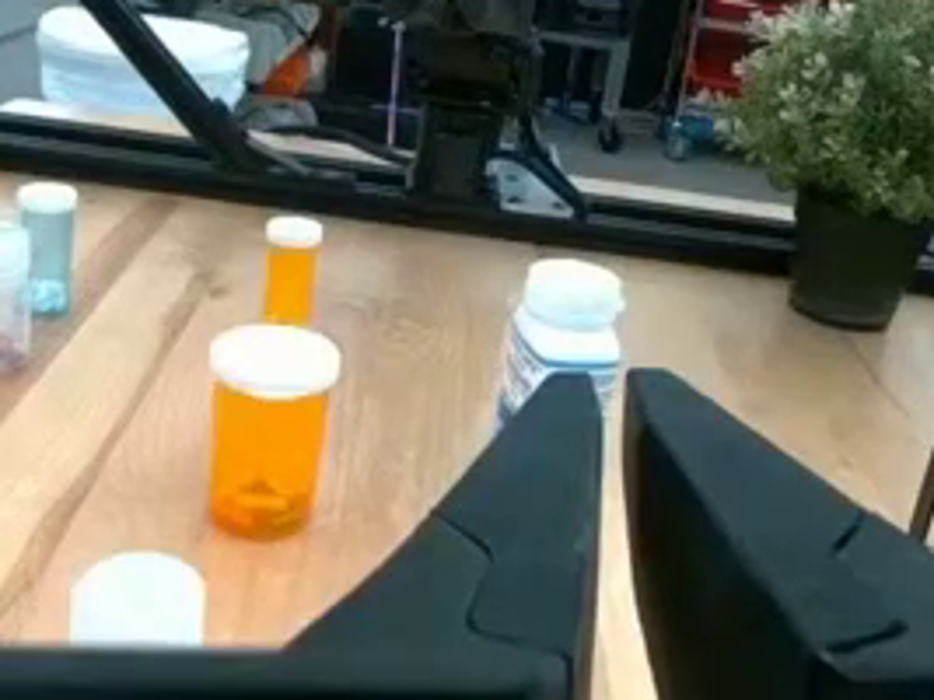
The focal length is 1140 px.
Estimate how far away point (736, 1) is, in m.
4.48
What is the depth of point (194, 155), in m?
0.77
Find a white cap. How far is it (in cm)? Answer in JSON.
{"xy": [134, 596], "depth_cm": 27.7}
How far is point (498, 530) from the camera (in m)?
0.07
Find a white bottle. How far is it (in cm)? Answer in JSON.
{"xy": [564, 337], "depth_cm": 46.2}
